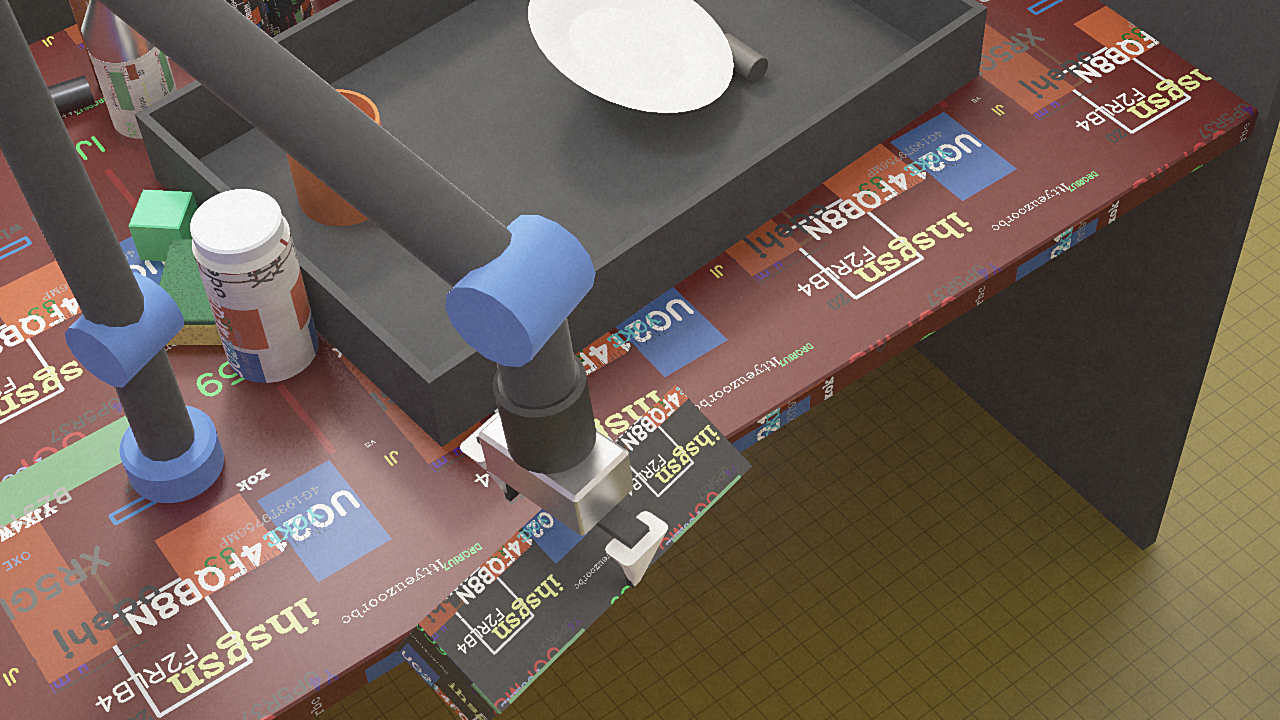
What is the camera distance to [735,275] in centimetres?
150.0

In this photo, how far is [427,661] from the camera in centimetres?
110.0

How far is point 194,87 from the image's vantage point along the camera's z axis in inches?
61.50

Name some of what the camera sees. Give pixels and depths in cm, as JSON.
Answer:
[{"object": "cylinder", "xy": [746, 60], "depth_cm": 163.1}, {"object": "plate", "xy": [636, 50], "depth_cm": 161.8}]

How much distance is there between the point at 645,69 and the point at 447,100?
180 mm

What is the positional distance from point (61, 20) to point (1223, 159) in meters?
1.206

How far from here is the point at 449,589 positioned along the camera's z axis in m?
1.316

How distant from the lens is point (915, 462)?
218.3 cm

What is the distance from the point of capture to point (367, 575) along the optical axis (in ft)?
4.354

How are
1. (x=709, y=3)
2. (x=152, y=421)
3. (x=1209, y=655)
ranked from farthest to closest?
1. (x=1209, y=655)
2. (x=709, y=3)
3. (x=152, y=421)

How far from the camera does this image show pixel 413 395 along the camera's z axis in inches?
54.48

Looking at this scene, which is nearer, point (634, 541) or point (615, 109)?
point (634, 541)

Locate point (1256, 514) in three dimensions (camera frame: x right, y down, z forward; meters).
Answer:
(0.699, 0.175, 2.115)

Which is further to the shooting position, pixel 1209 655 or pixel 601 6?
pixel 1209 655

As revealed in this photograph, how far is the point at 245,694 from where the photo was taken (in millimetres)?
1268

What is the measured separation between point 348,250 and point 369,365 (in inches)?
5.73

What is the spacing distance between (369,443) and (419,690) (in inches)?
26.60

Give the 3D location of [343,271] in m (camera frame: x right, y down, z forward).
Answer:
(-0.241, -0.072, 1.517)
